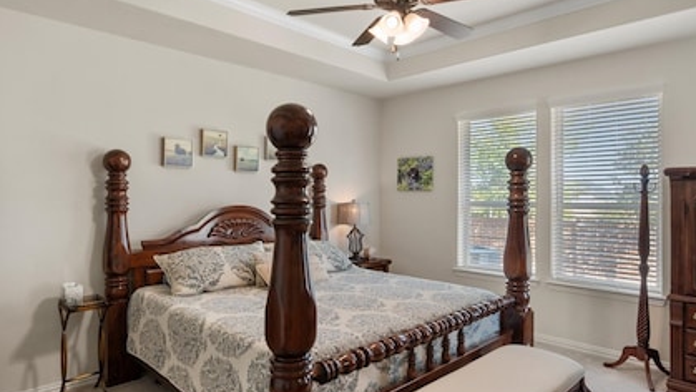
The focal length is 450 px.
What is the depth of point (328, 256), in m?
4.008
